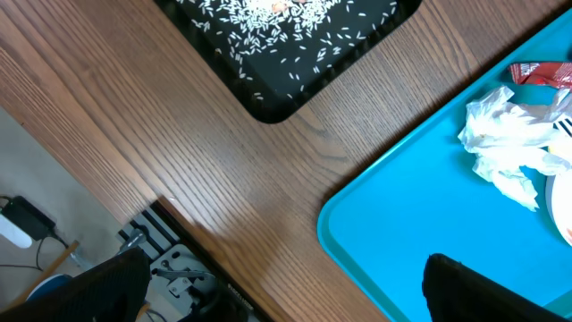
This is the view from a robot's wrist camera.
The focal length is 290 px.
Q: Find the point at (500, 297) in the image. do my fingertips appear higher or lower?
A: higher
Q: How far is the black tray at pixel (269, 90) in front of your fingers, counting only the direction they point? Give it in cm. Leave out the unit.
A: 23.2
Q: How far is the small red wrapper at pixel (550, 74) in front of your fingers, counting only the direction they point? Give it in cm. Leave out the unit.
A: 21.6
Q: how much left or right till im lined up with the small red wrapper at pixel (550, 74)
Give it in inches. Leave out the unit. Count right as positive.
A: 10.0
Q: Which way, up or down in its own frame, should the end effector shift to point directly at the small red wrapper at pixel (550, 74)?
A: up
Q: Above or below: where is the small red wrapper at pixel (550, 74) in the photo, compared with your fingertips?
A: above
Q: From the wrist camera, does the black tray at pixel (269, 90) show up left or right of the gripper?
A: left
